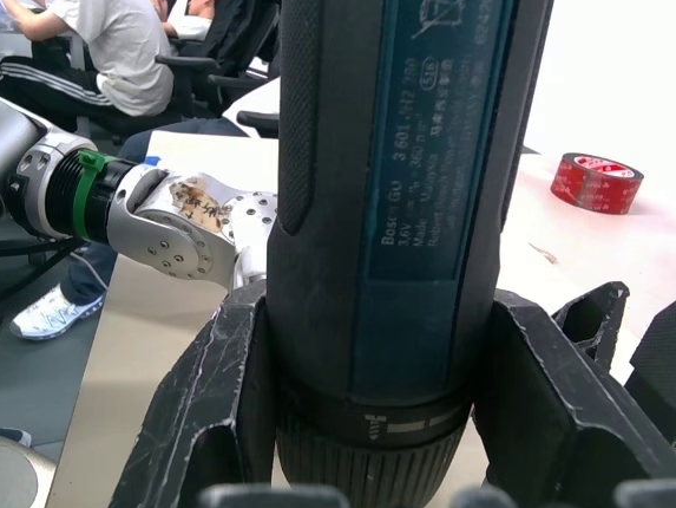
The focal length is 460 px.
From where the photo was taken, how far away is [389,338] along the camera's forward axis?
0.066 m

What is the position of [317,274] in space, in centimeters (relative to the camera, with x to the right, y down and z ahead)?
(-0.3, 0.3, 6.5)

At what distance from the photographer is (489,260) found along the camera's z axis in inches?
2.61

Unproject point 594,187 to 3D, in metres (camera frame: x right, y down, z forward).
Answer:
(0.328, -0.085, 0.586)

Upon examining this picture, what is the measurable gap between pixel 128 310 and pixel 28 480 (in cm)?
17.7

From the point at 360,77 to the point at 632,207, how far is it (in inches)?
27.98

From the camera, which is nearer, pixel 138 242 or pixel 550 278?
pixel 138 242

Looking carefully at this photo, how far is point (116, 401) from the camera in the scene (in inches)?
9.75

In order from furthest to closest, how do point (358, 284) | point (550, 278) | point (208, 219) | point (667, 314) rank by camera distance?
point (550, 278), point (208, 219), point (667, 314), point (358, 284)

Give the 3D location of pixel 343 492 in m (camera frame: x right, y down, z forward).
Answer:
(0.001, 0.041, 0.081)

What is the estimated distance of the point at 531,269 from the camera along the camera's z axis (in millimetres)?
429

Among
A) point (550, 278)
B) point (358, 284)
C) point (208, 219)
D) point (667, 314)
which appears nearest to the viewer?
point (358, 284)

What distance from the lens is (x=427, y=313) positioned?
0.215 ft

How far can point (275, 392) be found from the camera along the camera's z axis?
0.081m

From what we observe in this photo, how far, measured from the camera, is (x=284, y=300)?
0.231ft

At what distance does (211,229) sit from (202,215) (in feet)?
0.040

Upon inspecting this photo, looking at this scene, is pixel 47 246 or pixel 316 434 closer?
pixel 316 434

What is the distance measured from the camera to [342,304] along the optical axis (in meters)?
0.065

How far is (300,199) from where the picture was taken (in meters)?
0.063

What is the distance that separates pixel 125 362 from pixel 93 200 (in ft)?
0.315

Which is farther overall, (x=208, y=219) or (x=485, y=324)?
(x=208, y=219)

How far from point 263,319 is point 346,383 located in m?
0.018

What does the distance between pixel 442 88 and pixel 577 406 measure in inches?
1.68
